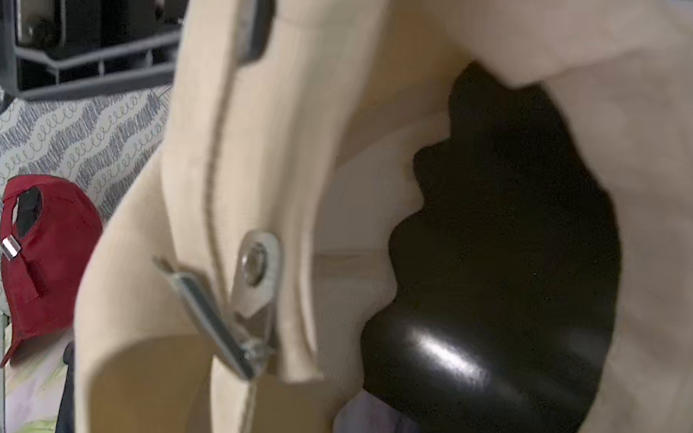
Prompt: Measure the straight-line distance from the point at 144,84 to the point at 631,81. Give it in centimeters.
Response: About 10 cm, straight-line.

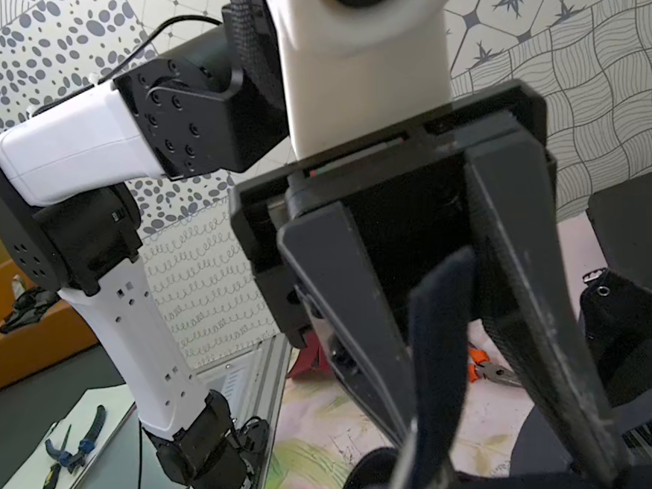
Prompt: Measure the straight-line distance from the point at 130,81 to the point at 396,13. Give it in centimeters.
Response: About 20 cm, straight-line.

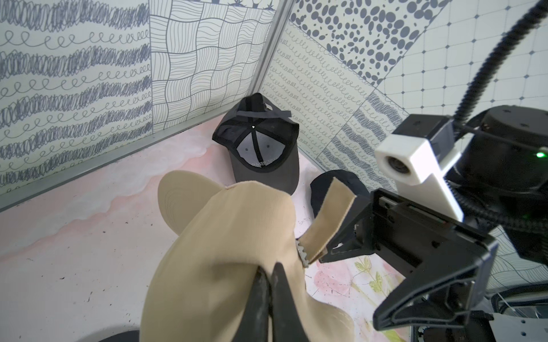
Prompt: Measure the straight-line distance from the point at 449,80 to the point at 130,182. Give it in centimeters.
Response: About 72 cm, straight-line.

